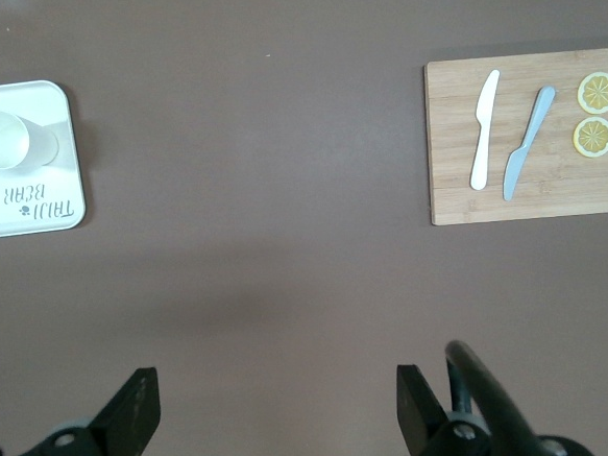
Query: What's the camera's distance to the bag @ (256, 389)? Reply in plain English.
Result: No bag in view, so I can't say.
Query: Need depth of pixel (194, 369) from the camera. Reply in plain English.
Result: The depth of pixel (194, 369) is 63.9 centimeters.
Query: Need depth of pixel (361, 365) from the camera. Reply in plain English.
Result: The distance between the lens and pixel (361, 365) is 63.9 centimeters.
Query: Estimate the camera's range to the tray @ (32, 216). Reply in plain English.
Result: The distance from the camera to the tray @ (32, 216) comes out to 61.1 centimeters.
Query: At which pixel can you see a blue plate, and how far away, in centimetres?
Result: I can't answer that: there isn't a blue plate in the photo.
